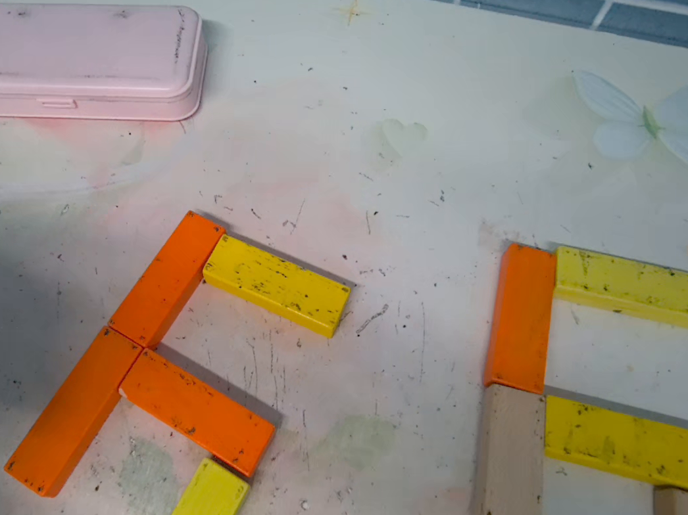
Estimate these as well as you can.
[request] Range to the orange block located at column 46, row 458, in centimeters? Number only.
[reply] 24.2
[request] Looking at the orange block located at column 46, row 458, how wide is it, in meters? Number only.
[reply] 0.032
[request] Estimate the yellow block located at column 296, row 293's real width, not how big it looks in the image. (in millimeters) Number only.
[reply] 32
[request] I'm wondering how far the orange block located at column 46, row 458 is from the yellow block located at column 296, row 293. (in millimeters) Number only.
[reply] 166
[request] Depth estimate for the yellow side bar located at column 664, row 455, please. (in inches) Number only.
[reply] 9.3
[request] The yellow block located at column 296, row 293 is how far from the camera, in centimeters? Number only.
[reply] 27.7
